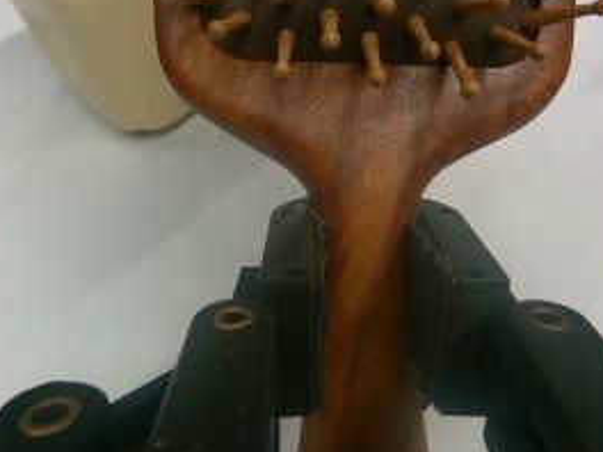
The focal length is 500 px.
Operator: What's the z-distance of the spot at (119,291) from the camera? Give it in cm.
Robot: 19.5 centimeters
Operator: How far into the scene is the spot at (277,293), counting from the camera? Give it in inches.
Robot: 2.8 inches
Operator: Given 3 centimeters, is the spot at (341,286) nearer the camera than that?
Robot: No
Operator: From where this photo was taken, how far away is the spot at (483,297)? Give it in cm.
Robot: 7.0 centimeters
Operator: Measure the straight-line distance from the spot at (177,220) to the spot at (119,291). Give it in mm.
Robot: 37 millimeters
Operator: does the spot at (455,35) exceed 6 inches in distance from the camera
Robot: No
